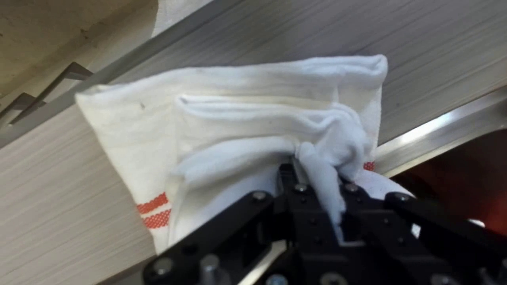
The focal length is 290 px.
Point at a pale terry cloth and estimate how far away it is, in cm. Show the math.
Location: (199, 128)
Edge pixels: (115, 169), (378, 129)
Size in pixels = √((378 − 115)² + (169 − 129)²) = 266 px
True size ≈ 14.2 cm
Depth = focal length × true size ÷ size in pixels = 290 × 14.2 ÷ 266 = 15.5 cm
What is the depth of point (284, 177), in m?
0.14
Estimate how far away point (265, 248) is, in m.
0.13
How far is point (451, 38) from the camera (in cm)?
14.8
